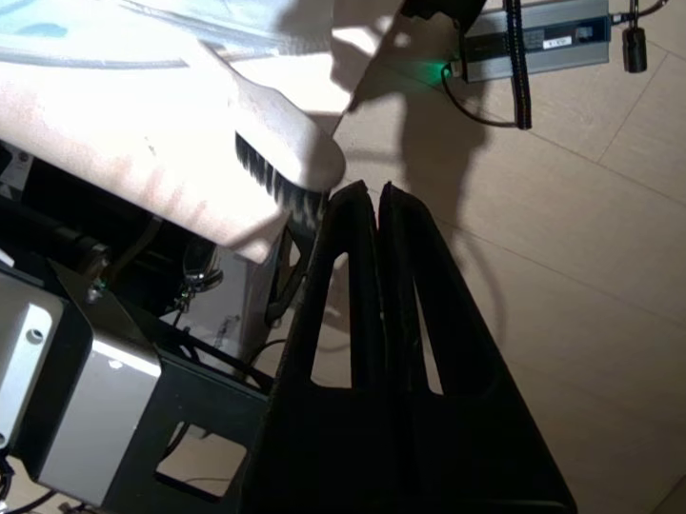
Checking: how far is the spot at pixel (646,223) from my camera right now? 112.9 cm
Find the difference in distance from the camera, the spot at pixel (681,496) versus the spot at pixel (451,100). 31.7 cm
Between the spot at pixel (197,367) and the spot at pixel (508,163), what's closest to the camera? the spot at pixel (197,367)
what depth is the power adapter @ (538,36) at 95.1 cm
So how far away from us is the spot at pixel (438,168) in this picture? 109.8 cm
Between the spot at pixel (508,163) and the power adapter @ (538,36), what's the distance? 22.3 cm
